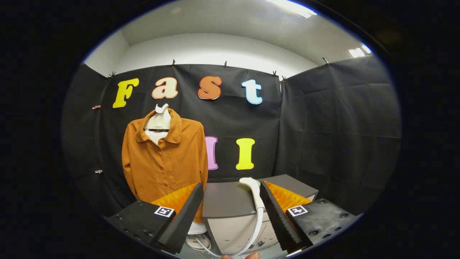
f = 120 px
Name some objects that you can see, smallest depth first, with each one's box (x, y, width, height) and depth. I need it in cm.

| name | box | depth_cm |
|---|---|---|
| orange shirt | [121, 108, 87, 95] | 43.0 |
| white garment hanger | [144, 104, 27, 28] | 47.8 |
| white garment steamer head | [239, 177, 26, 32] | 50.5 |
| orange letter | [151, 77, 27, 22] | 81.7 |
| orange letter | [198, 76, 24, 24] | 93.3 |
| pink letter | [205, 136, 13, 34] | 95.8 |
| blue letter | [242, 79, 21, 25] | 102.4 |
| yellow letter | [236, 138, 19, 32] | 104.8 |

